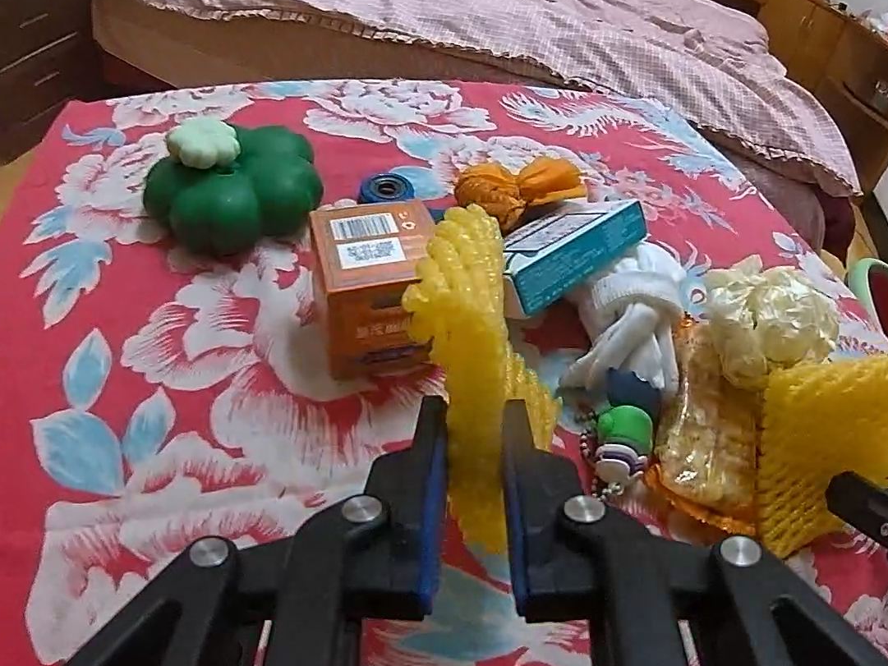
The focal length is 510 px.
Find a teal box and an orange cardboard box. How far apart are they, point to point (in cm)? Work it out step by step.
Teal box: at (552, 253), depth: about 19.4 cm
Orange cardboard box: at (370, 249), depth: about 16.6 cm
Gap across the image: about 6.5 cm
Depth gap = 19.4 - 16.6 = 2.8 cm
Distance = sqrt(gap across the image^2 + depth gap^2) = sqrt(6.5^2 + 2.8^2) = 7.1 cm
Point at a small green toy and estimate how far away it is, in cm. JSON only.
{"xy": [228, 186], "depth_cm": 20.9}
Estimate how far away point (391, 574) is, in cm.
6.4
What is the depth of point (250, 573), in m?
0.062
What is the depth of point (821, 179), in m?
0.666
